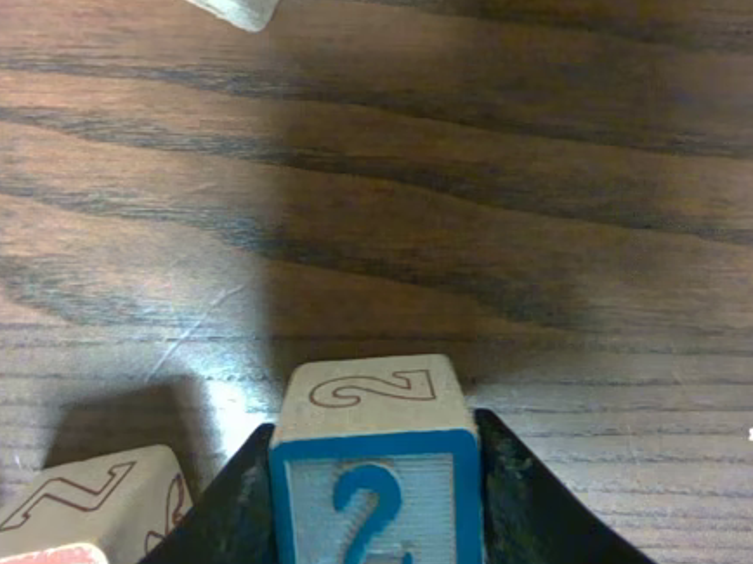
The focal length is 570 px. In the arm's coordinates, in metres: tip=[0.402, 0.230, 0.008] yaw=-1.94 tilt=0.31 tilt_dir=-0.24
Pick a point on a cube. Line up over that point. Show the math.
Cube: pixel (375, 471)
Where the gripper would land: (359, 467)
Offset right in the image ≈ 0.003 m
Offset up in the image ≈ 0.006 m
Image right, in the arm's axes = (cos(yaw), sin(yaw)) = (cos(-1.94), sin(-1.94)) = (-0.361, -0.933)
Image up, in the arm's axes = (-sin(yaw), cos(yaw)) = (0.933, -0.361)
Move = offset right × image right + offset up × image up = 0.003 × (-0.361, -0.933) + 0.006 × (0.933, -0.361) = (0.005, -0.005) m
Goal = tip + move = (0.402, 0.230) + (0.005, -0.005) = (0.407, 0.225) m
Length of the move = √(0.005² + (-0.005)²) = 0.007 m
Lined up before moving (within 0.02 m)? 0.007 < 0.02, so yes
